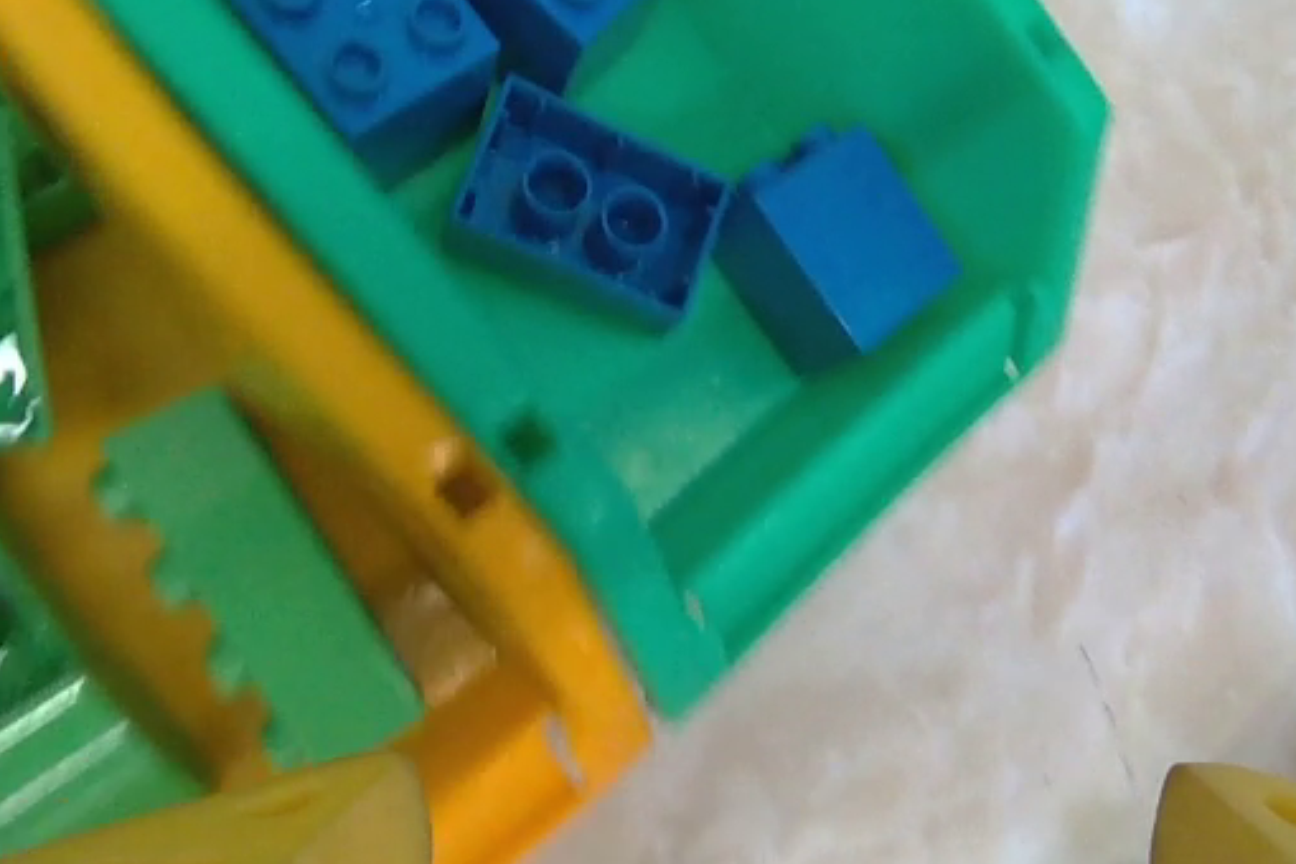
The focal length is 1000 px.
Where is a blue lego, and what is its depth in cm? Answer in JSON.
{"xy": [832, 252], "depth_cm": 20.0}
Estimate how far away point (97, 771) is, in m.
0.148
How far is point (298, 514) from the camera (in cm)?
15.9
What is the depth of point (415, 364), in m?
0.125
